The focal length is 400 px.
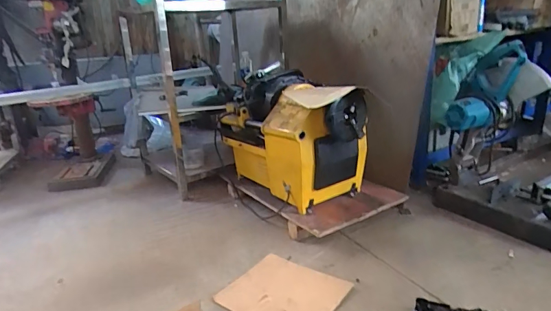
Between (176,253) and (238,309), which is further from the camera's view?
(176,253)

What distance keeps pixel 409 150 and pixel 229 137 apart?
71.1cm

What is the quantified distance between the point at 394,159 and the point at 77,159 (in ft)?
6.048

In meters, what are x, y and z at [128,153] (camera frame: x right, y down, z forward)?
(-0.877, -0.010, 2.368)

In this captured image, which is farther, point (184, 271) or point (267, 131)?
point (267, 131)

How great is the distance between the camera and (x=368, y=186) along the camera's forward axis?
1.502m

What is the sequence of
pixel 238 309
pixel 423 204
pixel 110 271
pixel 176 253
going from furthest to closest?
1. pixel 423 204
2. pixel 176 253
3. pixel 110 271
4. pixel 238 309

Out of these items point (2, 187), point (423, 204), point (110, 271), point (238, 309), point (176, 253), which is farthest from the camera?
point (2, 187)

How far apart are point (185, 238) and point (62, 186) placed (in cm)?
87.7

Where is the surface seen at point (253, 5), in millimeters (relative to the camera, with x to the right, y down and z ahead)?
(-110, -741, 1966)

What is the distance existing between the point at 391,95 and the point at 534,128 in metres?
1.135

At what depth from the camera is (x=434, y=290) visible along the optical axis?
1071 mm

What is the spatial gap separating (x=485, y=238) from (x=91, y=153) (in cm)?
226.8

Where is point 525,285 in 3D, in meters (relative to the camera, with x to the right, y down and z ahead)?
(0.705, 0.366, 1.124)

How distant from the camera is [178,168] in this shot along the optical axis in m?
1.917

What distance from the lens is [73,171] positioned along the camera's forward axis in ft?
6.648

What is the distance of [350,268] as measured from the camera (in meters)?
1.176

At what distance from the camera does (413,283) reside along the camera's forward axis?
3.565ft

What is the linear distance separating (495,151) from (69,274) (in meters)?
2.057

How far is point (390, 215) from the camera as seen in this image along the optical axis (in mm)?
1440

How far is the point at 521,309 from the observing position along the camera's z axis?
102.0 cm

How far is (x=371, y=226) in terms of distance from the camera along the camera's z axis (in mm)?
1342

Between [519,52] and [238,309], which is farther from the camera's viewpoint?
[519,52]
